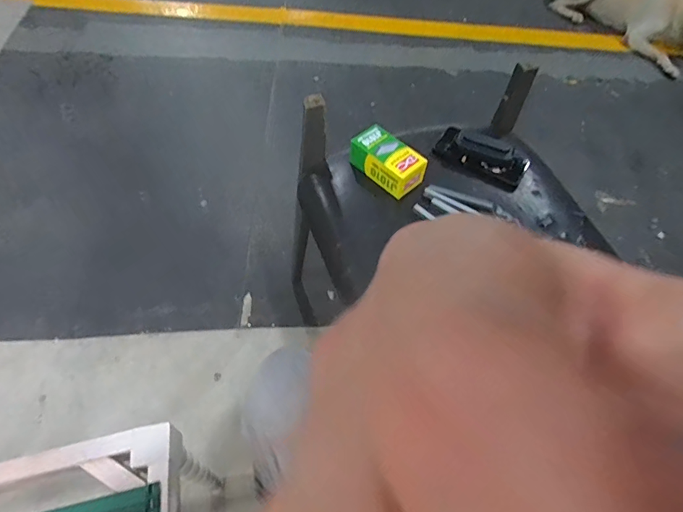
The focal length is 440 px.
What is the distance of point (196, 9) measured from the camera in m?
1.834

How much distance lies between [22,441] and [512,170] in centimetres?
112.3

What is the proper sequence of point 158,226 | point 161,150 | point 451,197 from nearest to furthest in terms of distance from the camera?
point 451,197
point 158,226
point 161,150

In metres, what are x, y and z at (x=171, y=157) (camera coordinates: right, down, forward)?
(-0.542, -0.316, 1.421)

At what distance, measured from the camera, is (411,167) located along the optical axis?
726mm

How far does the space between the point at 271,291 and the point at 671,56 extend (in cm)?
189.1

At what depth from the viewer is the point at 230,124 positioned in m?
1.519

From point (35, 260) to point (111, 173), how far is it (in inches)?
13.55

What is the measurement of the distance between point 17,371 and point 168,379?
353mm

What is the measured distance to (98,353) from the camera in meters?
1.055

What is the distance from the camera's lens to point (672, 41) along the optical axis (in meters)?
1.835

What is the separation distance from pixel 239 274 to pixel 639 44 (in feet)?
6.279

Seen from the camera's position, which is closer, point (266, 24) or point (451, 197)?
point (451, 197)

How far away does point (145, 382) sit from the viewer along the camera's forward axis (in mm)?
1011

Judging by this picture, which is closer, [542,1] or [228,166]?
[228,166]

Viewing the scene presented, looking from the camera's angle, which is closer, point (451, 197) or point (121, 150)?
point (451, 197)

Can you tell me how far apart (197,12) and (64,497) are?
1.772 meters

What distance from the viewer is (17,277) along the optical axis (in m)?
1.182

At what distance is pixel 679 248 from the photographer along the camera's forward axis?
52.26 inches

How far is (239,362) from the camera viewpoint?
105.3cm

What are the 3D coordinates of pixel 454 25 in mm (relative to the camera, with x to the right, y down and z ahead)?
(463, -949, 1831)

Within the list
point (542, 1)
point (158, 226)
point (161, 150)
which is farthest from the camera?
point (542, 1)

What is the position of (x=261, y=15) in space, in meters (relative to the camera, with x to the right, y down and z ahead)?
(-0.334, -1.005, 1.858)
